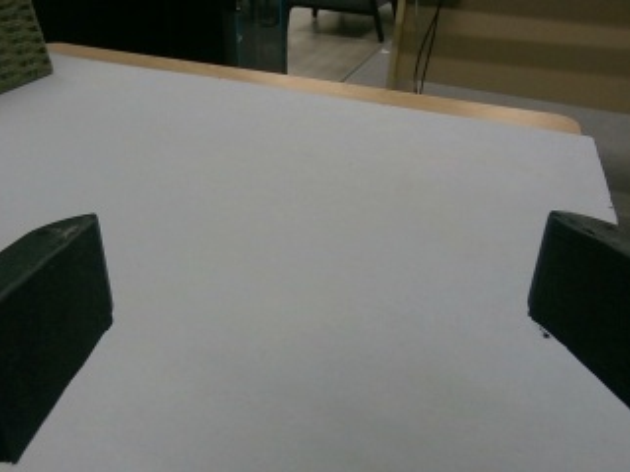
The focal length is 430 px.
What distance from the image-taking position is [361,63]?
2769mm

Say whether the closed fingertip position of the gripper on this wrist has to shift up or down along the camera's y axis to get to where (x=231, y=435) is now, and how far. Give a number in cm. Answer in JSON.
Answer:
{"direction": "down", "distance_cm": 7.7}

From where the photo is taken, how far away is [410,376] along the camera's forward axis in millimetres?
202

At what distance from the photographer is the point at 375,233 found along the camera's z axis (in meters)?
0.28

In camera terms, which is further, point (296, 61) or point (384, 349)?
point (296, 61)

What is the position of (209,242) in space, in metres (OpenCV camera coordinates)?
(-0.068, 0.004, 0.272)

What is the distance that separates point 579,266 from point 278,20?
2.20 m

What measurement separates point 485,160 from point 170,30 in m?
1.38

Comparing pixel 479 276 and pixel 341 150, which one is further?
pixel 341 150

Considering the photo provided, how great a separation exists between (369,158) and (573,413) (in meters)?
0.23

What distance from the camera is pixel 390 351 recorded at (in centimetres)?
21.3

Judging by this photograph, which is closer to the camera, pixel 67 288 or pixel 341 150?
pixel 67 288

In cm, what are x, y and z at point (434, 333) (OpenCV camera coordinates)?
(6.0, 5.0, 22.3)

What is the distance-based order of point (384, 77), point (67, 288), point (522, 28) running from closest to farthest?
1. point (67, 288)
2. point (522, 28)
3. point (384, 77)

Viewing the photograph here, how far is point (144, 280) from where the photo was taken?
0.24 metres

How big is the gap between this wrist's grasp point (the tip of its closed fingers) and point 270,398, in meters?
0.10

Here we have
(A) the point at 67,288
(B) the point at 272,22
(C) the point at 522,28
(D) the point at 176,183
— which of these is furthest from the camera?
(B) the point at 272,22

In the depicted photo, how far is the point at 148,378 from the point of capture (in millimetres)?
196

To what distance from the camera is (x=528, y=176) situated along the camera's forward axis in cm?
35.1

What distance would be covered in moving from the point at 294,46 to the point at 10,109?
292.5 cm

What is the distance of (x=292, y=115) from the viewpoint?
431 mm

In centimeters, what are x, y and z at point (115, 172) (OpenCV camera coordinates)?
(-16.0, -5.1, 33.3)

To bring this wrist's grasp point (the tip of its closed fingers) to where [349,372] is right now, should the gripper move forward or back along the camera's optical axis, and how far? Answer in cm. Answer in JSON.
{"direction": "forward", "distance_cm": 9.0}

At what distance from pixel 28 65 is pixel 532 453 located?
59.2cm

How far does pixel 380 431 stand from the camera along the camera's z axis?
0.593 ft

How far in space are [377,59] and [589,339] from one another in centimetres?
302.6

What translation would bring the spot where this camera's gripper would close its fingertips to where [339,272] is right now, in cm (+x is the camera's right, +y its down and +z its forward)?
(1.2, 1.5, 14.1)
